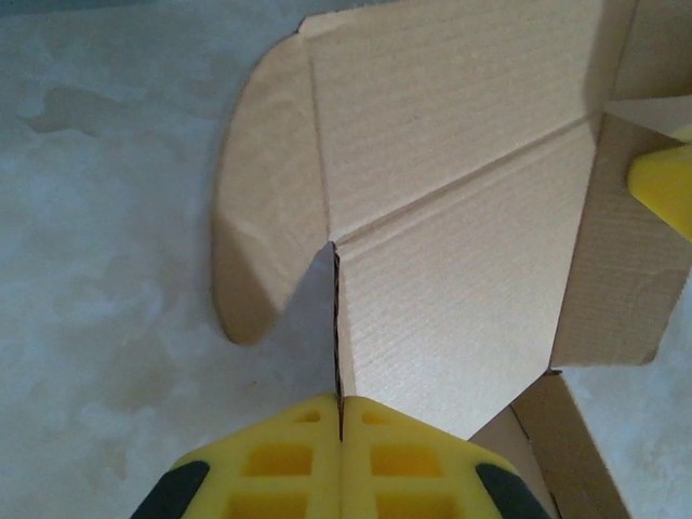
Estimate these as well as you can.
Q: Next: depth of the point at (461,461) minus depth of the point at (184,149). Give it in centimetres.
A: -17.7 cm.
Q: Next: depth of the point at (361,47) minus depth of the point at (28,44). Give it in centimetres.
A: -13.6 cm.
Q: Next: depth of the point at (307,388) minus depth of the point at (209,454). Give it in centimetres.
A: 18.3 cm.
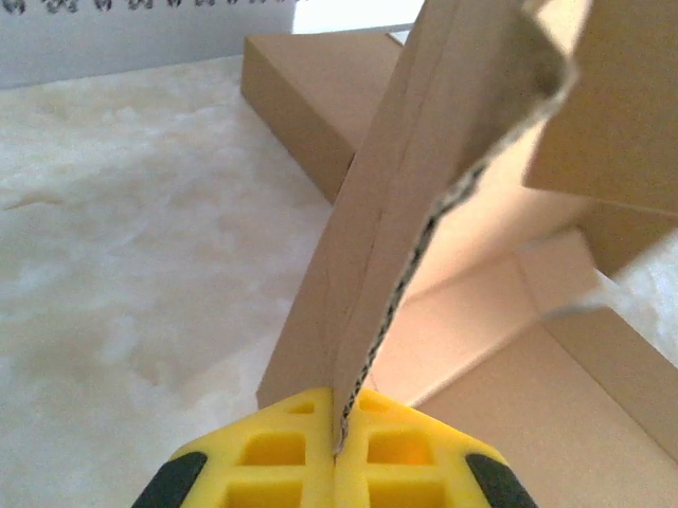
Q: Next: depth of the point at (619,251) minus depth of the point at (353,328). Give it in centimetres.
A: 20.7 cm.
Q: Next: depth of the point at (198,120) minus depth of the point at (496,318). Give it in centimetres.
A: 7.1 cm.
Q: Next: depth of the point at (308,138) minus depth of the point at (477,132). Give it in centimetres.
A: 24.5 cm.
